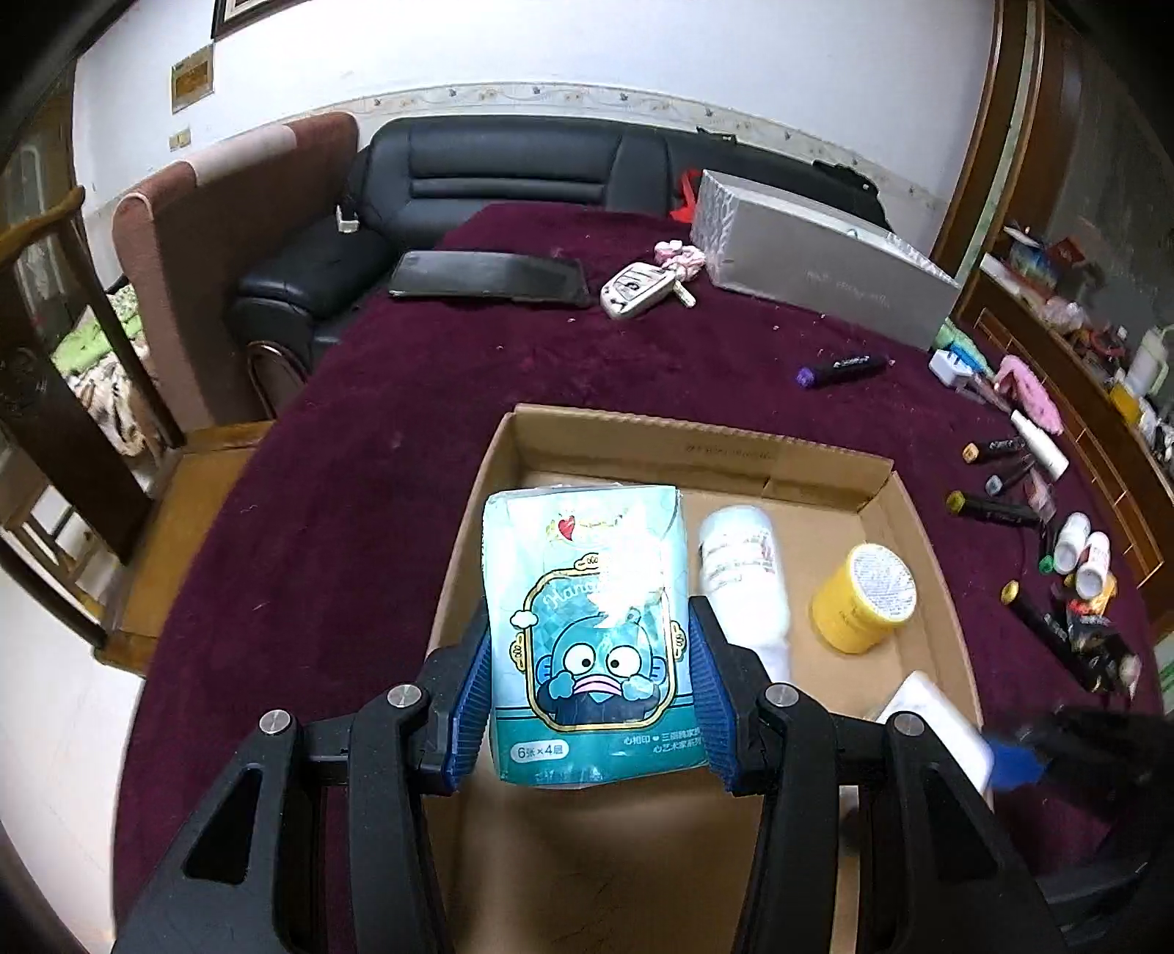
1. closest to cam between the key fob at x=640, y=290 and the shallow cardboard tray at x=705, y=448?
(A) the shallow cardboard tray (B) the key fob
A
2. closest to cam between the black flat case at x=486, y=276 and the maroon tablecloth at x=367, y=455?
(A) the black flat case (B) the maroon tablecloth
B
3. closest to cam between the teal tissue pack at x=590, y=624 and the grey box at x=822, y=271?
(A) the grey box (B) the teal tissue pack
B
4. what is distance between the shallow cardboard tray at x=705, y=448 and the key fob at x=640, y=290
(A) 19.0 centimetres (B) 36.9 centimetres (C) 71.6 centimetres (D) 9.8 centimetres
A
